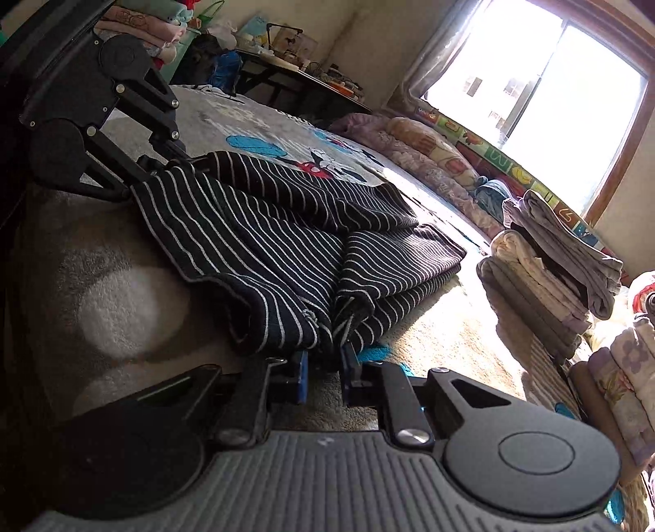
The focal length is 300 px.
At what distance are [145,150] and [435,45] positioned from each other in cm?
195.3

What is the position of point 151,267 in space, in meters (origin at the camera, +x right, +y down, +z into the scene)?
(-0.104, -0.005, 0.162)

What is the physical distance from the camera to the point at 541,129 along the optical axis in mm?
1388

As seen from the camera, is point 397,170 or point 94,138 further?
point 397,170

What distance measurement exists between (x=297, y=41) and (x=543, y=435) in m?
2.29

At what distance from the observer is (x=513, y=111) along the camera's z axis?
144.7 centimetres

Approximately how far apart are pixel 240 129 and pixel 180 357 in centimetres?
48.3

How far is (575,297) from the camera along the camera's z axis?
1.286ft

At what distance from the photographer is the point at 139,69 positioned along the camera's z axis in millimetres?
157

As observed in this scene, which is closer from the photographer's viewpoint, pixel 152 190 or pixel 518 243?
pixel 152 190

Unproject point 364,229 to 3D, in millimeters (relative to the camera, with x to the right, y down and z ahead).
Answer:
(43, -49, 318)

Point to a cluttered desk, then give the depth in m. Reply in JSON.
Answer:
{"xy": [295, 73], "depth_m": 1.372}

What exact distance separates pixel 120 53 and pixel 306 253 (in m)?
0.22

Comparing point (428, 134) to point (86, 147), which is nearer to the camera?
point (86, 147)

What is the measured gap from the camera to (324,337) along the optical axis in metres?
0.14

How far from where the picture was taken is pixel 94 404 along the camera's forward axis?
89 millimetres

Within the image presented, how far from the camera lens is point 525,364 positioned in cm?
31.2

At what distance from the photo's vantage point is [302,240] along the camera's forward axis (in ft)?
0.82

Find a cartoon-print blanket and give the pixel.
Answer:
[266, 127]
